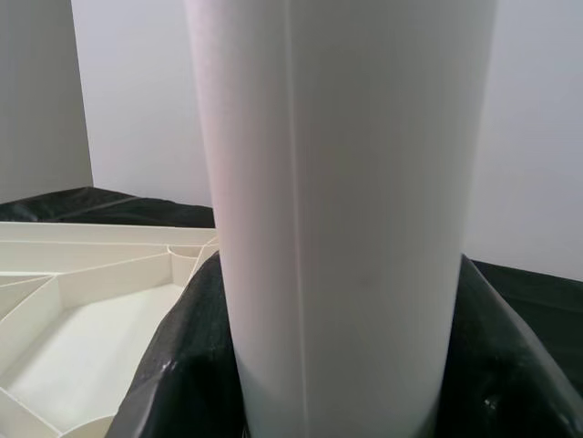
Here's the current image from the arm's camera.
Input: the depth at the spot at x=406, y=117 in inches? Roughly is fine. Digits only.
Output: 2
Input: the depth at the spot at x=257, y=53 in inches? Roughly is fine. Digits only.
Output: 2
Input: the depth at the spot at x=436, y=154 in inches? Roughly is fine. Digits only.
Output: 2
Input: the depth at the spot at x=209, y=276 in inches? Roughly is fine. Digits only.
Output: 3
Input: the depth at the spot at x=380, y=421 in inches? Roughly is fine. Digits only.
Output: 2
Input: the depth at the spot at x=273, y=360 in inches? Roughly is fine. Digits only.
Output: 2
